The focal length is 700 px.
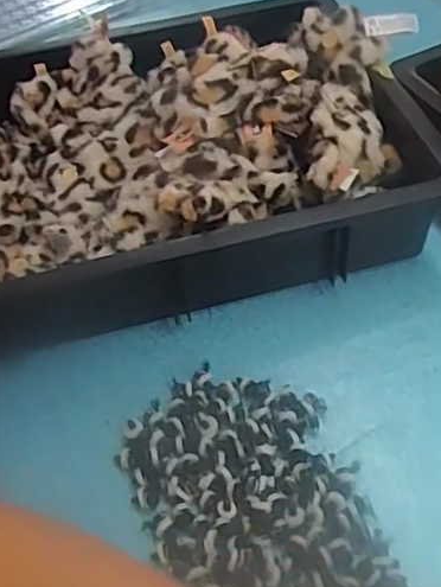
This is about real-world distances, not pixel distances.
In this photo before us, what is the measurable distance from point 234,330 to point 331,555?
0.562 ft

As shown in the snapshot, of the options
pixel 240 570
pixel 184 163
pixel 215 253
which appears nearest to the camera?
pixel 240 570

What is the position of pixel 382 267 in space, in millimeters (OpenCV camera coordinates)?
(128, -21, 557)

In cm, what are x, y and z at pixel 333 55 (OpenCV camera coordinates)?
(9.5, -20.0, 57.2)

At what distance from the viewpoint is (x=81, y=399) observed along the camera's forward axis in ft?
1.644

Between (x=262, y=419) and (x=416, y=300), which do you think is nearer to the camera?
(x=262, y=419)

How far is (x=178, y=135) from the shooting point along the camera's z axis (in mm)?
548

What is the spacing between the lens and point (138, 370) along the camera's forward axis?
51.3 centimetres

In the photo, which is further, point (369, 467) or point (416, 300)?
point (416, 300)

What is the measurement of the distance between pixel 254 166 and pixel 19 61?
0.249m

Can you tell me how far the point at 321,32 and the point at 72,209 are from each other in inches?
10.08

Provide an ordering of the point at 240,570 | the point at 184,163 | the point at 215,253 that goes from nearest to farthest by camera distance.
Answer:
the point at 240,570 → the point at 215,253 → the point at 184,163

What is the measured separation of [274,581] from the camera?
41.8 centimetres

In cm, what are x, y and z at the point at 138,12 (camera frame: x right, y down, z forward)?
(-10.2, -34.7, 83.1)

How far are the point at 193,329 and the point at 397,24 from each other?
0.309 meters

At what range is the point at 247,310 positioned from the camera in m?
0.544

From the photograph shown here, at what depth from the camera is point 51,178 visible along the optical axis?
58.7 centimetres

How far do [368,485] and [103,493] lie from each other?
6.58 inches

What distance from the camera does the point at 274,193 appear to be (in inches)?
20.86

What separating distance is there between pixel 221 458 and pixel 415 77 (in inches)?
13.38

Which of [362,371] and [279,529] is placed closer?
[279,529]

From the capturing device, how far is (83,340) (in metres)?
0.526

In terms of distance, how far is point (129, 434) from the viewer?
0.476 m
